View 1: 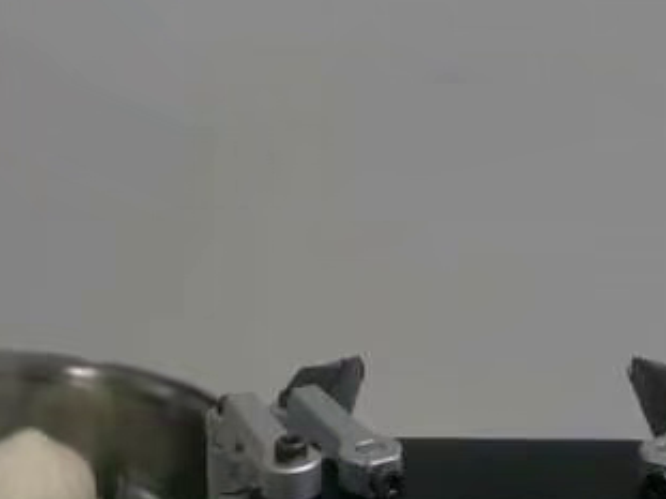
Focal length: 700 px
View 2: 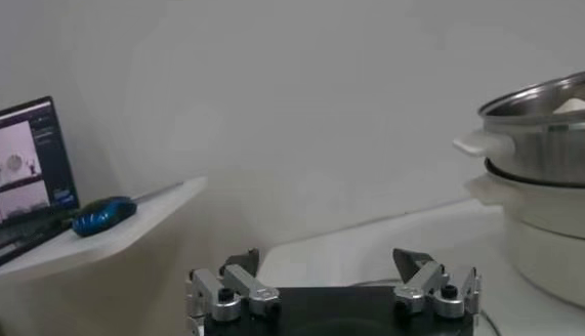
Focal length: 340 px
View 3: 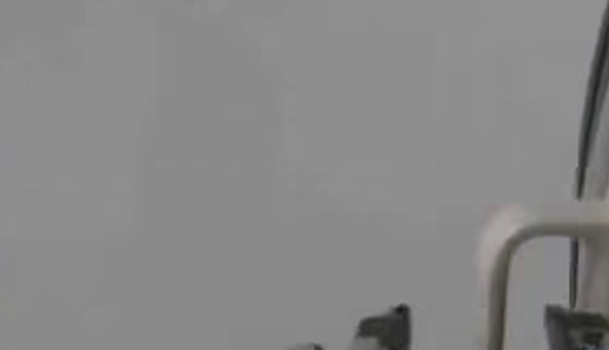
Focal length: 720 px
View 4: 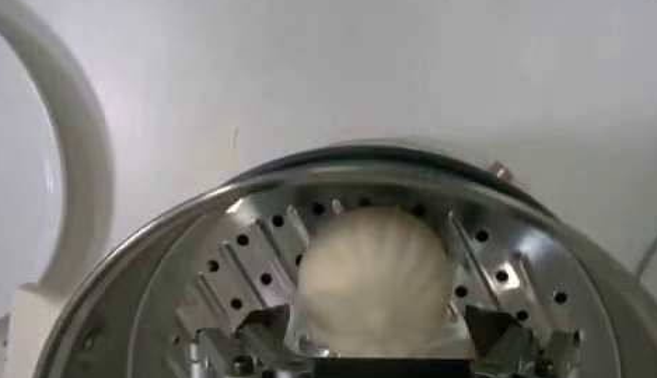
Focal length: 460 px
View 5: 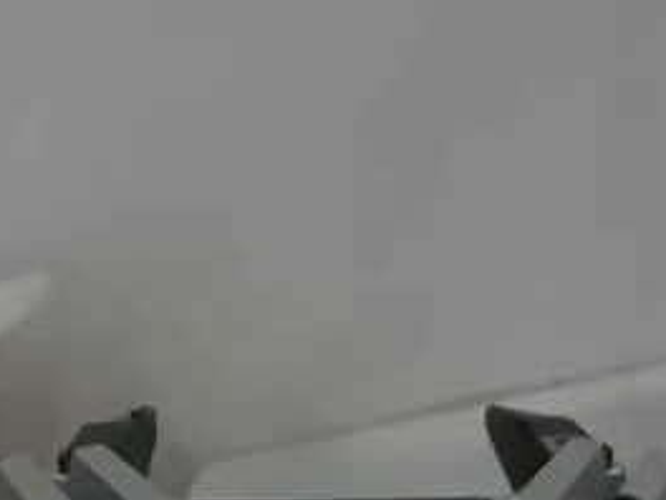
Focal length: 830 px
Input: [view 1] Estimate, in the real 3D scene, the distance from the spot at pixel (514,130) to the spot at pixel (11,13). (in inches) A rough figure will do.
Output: 22
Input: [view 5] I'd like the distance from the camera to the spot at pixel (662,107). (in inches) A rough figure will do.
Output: 27
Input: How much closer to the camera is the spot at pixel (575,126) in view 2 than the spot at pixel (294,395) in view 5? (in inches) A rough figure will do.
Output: 18
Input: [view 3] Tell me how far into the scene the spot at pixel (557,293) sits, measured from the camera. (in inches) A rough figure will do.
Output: 20
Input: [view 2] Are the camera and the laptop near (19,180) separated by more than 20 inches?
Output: yes
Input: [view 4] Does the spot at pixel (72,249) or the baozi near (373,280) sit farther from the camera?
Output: spot at pixel (72,249)
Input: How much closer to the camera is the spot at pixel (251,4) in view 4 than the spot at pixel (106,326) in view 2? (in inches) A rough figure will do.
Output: 22
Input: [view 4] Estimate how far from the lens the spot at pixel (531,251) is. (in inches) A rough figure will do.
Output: 9
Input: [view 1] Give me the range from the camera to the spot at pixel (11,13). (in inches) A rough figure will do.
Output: 31
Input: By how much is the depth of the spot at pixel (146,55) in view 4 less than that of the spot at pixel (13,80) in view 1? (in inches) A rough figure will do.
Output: 16
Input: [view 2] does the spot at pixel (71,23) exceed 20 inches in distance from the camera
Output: yes
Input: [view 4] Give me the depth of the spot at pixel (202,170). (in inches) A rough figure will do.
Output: 16
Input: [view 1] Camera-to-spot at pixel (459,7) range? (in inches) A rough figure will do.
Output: 22
